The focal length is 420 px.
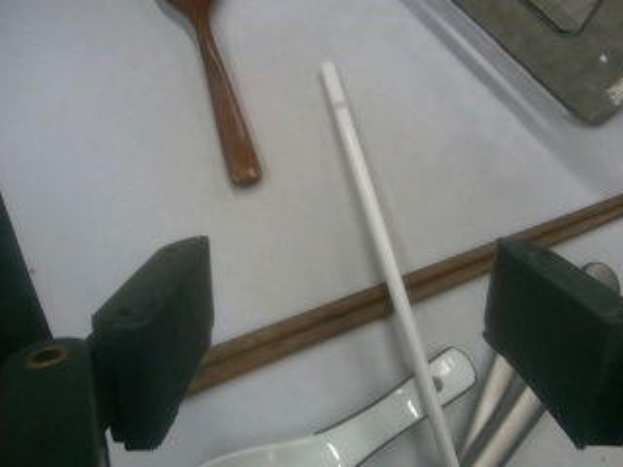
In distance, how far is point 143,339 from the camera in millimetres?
66

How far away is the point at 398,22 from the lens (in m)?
0.24

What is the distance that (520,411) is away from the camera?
16.2 cm

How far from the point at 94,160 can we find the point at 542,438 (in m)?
0.24

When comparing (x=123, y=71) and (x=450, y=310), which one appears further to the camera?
(x=123, y=71)

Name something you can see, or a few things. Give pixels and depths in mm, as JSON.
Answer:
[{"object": "white ceramic spoon", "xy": [357, 429], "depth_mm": 165}]

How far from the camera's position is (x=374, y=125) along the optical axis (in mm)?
217

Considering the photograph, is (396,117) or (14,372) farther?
(396,117)

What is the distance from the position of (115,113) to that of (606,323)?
0.766 feet

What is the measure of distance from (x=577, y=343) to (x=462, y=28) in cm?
21.6

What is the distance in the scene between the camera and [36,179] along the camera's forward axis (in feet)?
0.70

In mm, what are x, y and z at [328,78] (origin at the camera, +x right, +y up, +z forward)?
(9, 83, 227)

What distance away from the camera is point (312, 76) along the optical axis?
230 millimetres

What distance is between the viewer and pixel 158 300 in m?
0.07

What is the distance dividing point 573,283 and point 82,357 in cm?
8.5

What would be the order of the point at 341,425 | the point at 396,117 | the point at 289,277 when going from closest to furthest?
the point at 341,425 < the point at 289,277 < the point at 396,117

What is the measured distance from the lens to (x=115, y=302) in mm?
73

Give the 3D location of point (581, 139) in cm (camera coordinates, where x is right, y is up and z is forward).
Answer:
(13.4, 4.7, 20.9)
